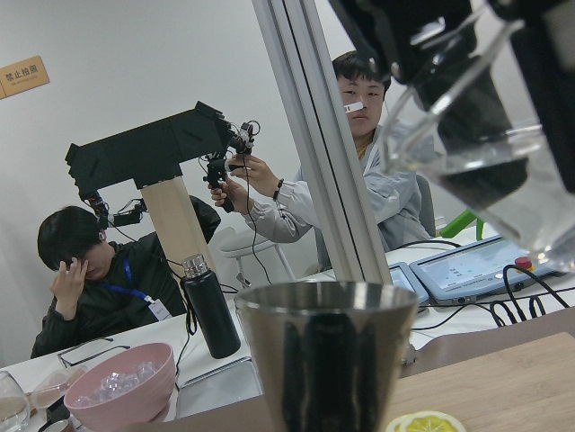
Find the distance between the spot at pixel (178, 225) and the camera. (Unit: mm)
From where the picture was taken, the spot at pixel (178, 225) is about 1112mm away.
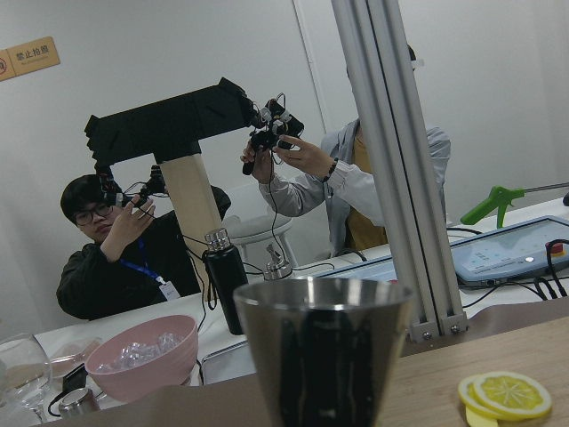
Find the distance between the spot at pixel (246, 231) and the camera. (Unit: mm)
From where the picture was taken, the spot at pixel (246, 231) is about 2112mm away.
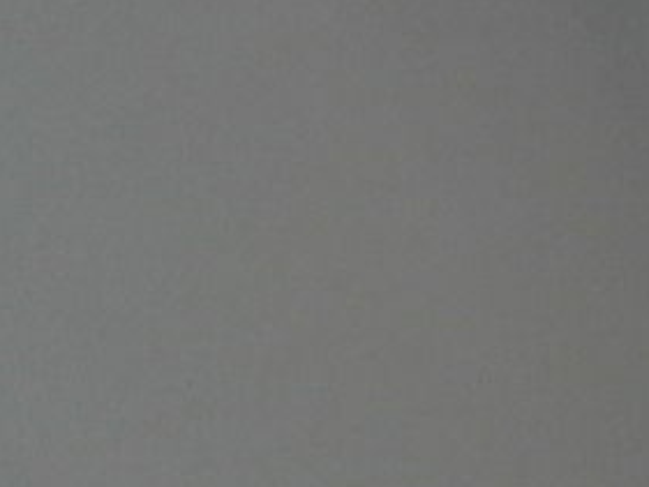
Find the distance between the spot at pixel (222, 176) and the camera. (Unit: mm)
From where the picture was taken, the spot at pixel (222, 176) is about 358mm away.
